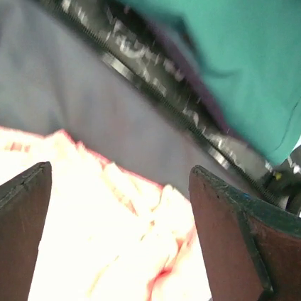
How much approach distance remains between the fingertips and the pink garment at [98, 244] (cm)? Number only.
3.6
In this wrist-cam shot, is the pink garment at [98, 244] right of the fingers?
No
